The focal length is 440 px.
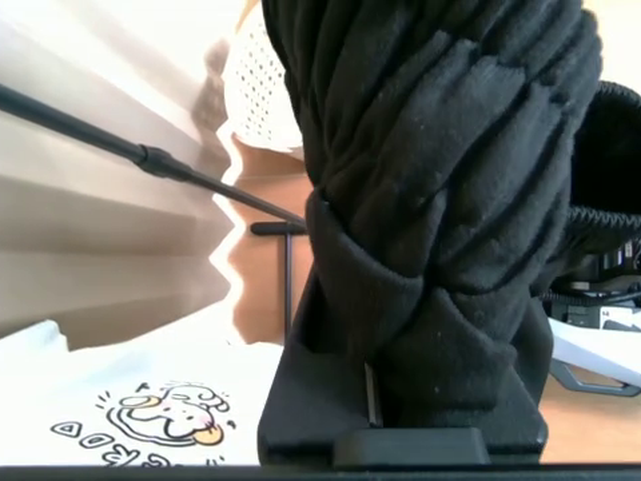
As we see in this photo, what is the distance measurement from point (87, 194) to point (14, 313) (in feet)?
0.74

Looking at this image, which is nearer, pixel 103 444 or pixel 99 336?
pixel 103 444

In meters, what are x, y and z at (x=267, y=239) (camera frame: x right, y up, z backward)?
(-0.152, 0.003, -1.312)

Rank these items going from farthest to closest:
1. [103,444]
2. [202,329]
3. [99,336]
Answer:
1. [202,329]
2. [99,336]
3. [103,444]

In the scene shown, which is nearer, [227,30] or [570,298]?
[570,298]

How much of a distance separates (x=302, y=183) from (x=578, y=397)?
95.4 centimetres

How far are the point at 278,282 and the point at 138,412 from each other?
2.375 ft

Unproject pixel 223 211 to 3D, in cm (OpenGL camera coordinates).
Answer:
(-27.5, 8.4, -127.7)

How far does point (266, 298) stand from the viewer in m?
1.30

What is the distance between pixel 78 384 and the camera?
1.908 ft

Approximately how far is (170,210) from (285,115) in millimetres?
487

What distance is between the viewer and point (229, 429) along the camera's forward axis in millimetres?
617

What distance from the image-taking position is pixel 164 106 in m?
1.02

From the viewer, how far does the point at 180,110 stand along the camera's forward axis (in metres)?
1.08

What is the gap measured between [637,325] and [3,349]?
111.8 cm

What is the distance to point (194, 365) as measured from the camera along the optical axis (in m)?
0.80

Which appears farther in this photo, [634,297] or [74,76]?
[634,297]

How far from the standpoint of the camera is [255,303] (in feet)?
4.28

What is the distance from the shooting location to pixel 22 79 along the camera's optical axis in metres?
0.67

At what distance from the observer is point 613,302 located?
0.89 m

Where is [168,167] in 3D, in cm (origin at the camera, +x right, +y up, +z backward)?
(-18.6, 9.1, -55.0)

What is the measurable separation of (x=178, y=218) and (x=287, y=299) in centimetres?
40.5

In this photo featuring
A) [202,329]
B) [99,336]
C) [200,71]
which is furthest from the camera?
[200,71]
